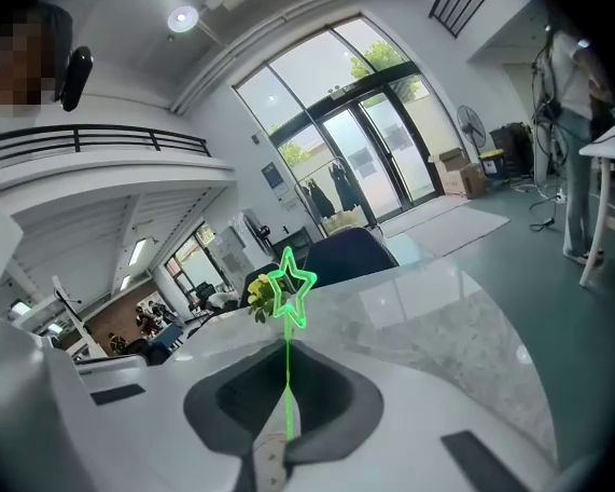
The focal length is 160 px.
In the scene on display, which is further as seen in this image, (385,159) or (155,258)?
(155,258)

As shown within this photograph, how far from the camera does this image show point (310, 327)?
358 mm

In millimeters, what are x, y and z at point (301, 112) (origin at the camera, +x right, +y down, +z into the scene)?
(-77, -2603, 2741)

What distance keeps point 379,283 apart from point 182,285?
21.528 feet

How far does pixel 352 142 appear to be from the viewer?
2.869m

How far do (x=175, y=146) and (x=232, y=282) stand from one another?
3042 millimetres

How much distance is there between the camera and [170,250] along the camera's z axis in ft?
13.739

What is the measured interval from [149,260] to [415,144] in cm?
778.4

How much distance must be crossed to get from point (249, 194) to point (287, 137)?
138.0 centimetres

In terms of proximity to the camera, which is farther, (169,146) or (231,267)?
(231,267)

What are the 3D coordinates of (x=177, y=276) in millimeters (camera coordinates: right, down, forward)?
(-4648, 1029, 4721)

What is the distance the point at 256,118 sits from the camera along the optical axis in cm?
285.8

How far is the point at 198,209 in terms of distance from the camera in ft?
11.220

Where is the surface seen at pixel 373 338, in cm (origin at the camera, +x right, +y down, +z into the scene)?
(11.6, 15.6, 24.7)

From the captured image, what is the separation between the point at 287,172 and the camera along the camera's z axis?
293.4cm

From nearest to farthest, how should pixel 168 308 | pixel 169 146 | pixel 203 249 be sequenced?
pixel 169 146
pixel 203 249
pixel 168 308

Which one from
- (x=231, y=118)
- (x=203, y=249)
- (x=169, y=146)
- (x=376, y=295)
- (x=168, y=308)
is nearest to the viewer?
(x=376, y=295)

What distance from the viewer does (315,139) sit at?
2.910 metres

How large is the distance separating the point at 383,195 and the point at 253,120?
295.4 centimetres

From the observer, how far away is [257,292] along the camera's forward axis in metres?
0.365

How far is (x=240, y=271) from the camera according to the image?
130.30 inches

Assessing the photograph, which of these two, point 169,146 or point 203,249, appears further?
point 203,249

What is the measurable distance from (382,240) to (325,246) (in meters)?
2.084
